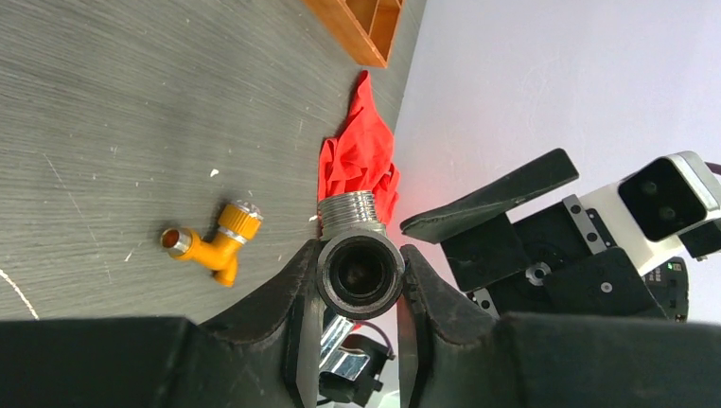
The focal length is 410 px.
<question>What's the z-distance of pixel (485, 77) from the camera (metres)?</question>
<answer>0.813 m</answer>
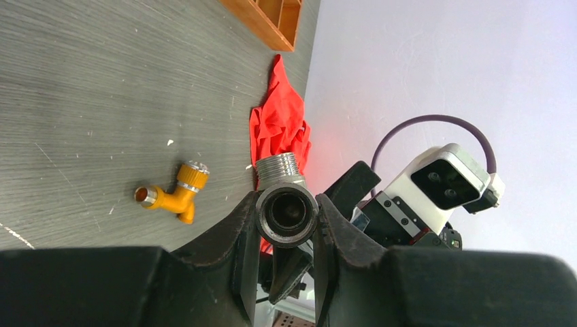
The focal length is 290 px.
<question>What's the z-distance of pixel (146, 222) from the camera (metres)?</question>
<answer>0.356 m</answer>
